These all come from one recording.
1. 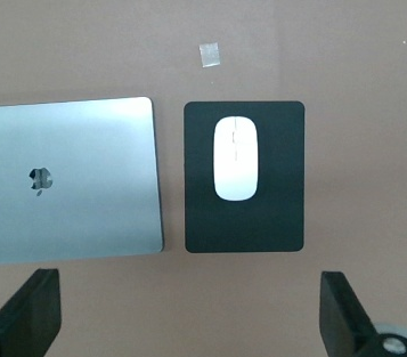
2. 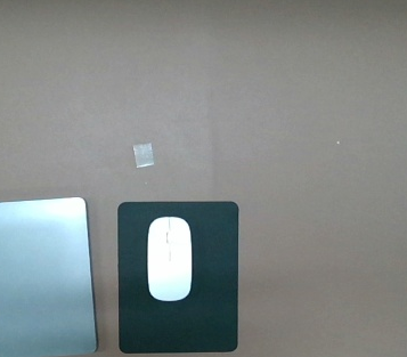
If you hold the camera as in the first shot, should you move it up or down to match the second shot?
up
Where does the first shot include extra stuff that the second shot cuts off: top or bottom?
bottom
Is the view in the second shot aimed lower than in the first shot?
no
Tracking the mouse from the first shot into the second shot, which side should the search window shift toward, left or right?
left
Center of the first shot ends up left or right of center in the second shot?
left
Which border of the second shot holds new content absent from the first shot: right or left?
right
